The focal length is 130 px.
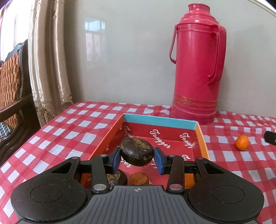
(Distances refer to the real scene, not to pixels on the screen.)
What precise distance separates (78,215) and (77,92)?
64.6cm

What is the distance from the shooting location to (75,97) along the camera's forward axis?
0.61 metres

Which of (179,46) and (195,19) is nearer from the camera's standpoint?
(195,19)

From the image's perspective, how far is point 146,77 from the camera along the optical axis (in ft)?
1.59

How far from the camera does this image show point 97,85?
1.809 ft

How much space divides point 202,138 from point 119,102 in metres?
0.42

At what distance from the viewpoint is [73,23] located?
42.6 centimetres

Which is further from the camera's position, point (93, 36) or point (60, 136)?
point (93, 36)

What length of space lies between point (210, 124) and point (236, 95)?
0.23 meters

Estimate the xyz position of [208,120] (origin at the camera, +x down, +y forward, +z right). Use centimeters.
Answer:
(0.4, 34.6, 21.2)

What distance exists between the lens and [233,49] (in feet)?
1.11

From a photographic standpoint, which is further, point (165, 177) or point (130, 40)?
point (130, 40)

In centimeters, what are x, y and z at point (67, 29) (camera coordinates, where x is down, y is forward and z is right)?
(-44.3, 44.5, -34.9)

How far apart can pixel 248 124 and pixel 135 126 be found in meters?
0.41

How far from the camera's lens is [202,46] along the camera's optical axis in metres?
0.25

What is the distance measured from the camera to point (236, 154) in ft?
0.77

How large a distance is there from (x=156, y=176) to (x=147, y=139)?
108mm

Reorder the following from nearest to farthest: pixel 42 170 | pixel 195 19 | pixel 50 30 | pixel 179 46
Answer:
pixel 42 170 → pixel 195 19 → pixel 179 46 → pixel 50 30

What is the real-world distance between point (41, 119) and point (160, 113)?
1.819 feet

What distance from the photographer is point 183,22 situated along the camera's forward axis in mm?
257

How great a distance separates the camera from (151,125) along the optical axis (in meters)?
0.29

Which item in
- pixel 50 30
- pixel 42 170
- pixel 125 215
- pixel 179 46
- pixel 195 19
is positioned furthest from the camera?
pixel 50 30

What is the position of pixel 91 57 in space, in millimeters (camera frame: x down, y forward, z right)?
(-271, 496, -203)
